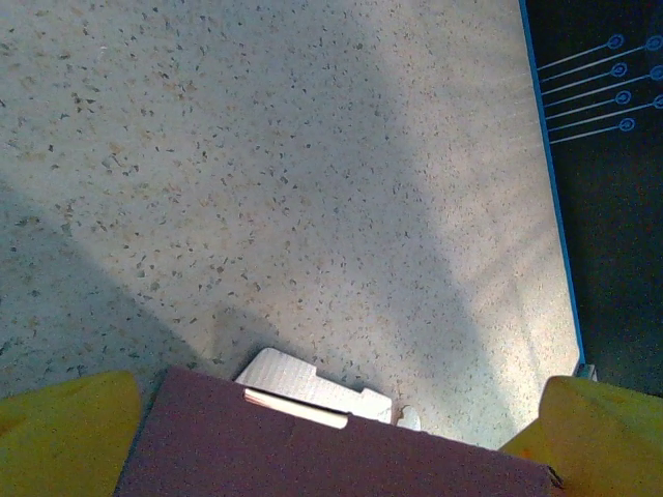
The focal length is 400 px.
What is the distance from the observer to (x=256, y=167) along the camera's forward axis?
19.4 centimetres

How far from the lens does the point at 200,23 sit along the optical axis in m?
0.178

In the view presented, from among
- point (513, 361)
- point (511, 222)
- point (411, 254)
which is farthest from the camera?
point (511, 222)

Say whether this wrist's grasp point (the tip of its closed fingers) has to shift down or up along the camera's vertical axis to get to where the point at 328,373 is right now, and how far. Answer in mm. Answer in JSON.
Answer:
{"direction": "down", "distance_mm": 33}

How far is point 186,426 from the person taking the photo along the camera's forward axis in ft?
0.432

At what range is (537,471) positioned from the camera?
0.266 ft

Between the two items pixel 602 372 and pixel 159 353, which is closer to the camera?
pixel 159 353

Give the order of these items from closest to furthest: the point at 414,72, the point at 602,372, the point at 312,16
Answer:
1. the point at 312,16
2. the point at 414,72
3. the point at 602,372

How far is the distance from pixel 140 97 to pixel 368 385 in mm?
190

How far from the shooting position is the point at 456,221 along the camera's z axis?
343 mm

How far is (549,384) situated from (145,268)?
13.6 centimetres

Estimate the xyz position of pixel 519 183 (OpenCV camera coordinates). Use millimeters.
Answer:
(222, -76, 473)

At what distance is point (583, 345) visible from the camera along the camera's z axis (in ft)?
2.147

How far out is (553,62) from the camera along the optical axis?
0.584 m

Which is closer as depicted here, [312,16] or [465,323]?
[312,16]

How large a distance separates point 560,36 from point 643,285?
37.8 cm

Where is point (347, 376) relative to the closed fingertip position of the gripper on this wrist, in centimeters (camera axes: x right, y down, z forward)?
(0.8, 3.8, 13.4)

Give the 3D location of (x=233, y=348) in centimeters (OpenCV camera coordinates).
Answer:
(-4.3, 4.4, 17.6)

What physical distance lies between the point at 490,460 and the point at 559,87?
64.6cm

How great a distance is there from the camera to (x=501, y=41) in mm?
470

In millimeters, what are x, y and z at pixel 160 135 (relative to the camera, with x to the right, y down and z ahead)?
(-68, -45, 160)

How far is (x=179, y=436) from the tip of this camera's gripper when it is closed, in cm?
6.9

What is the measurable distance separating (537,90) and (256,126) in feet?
1.784

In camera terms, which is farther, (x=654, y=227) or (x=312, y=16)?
(x=654, y=227)

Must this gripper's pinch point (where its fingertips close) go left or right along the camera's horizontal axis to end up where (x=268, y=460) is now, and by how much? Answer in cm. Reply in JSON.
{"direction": "left", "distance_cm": 1.9}

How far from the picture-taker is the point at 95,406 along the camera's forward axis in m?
0.078

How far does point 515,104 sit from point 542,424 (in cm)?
48.1
